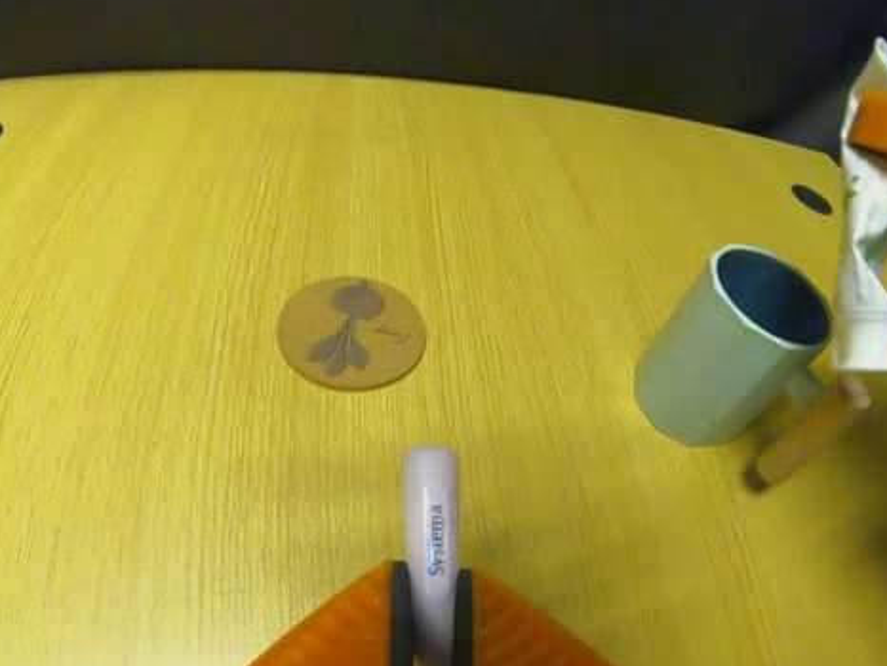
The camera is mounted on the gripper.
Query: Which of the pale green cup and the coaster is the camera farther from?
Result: The coaster
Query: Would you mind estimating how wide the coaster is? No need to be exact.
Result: 9 cm
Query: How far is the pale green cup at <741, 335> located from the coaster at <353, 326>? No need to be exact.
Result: 21 cm
